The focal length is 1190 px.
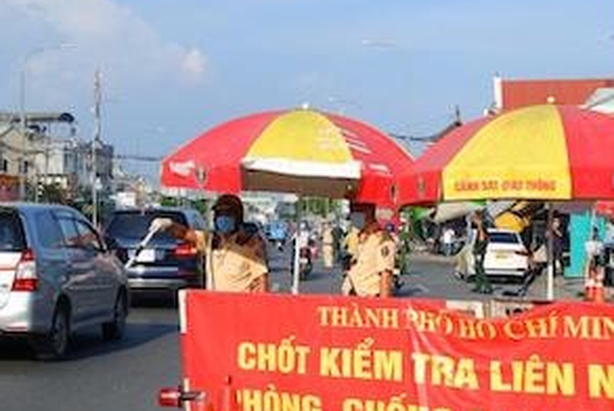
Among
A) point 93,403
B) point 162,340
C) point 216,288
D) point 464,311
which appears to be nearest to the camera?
point 464,311

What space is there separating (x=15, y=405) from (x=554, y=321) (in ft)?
18.8

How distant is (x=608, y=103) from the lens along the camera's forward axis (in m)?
50.4

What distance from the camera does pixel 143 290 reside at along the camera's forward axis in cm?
2113

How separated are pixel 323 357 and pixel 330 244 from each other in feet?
96.5

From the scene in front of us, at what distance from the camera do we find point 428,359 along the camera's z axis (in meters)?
6.87

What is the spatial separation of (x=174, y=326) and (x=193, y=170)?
10.4 m

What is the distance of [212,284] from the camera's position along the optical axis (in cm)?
894

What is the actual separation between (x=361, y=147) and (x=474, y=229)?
1089 inches

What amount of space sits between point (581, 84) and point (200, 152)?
6990 centimetres

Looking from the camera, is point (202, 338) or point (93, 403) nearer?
point (202, 338)

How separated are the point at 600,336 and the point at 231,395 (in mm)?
2159

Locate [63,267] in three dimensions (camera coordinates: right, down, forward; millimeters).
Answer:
(-2805, 716, 13781)

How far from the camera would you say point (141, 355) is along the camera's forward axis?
14.5 m

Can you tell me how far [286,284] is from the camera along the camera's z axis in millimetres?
30903

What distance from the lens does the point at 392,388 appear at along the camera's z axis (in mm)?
7006

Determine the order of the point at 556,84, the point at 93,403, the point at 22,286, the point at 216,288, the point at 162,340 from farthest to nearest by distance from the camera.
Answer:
the point at 556,84
the point at 162,340
the point at 22,286
the point at 93,403
the point at 216,288

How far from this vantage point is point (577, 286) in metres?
34.6

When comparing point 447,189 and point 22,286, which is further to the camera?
point 22,286

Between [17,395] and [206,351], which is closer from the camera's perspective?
[206,351]

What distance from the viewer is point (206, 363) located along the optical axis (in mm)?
7686

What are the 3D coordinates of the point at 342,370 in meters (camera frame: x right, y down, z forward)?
(0.22, 1.00, 7.20)

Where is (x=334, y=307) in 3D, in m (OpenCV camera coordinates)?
(0.17, 0.62, 7.23)
